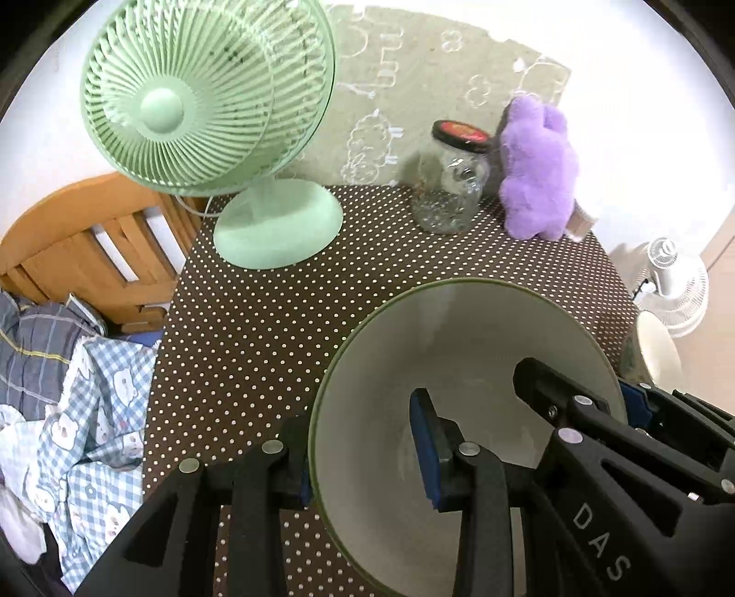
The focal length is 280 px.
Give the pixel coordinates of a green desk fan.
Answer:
[207, 97]

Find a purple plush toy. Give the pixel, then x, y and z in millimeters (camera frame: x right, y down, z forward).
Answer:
(538, 170), at (225, -199, 292)

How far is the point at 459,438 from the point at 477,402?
0.06 meters

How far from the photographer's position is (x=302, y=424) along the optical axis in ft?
0.30

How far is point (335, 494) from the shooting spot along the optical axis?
0.241 feet

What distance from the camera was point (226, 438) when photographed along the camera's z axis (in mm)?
202

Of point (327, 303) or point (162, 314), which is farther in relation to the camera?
point (162, 314)

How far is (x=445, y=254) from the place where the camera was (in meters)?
0.33

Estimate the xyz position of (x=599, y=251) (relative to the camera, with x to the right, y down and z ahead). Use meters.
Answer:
(0.434, -0.127, 0.392)

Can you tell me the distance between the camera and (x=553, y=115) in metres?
0.27

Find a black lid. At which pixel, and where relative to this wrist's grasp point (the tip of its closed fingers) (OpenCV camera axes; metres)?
[461,136], offset (0.095, -0.224, 0.107)

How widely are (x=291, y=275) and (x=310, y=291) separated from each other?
1.25 inches

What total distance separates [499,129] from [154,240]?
62.5 cm

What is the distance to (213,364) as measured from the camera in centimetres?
23.5

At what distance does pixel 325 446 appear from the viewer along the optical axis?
80mm

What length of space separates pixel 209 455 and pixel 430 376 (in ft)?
0.65

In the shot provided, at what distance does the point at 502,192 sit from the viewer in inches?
13.07

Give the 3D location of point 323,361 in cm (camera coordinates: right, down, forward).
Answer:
(-4.2, 3.8, 24.9)

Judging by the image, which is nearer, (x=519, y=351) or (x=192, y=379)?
(x=519, y=351)

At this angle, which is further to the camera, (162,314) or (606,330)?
(162,314)
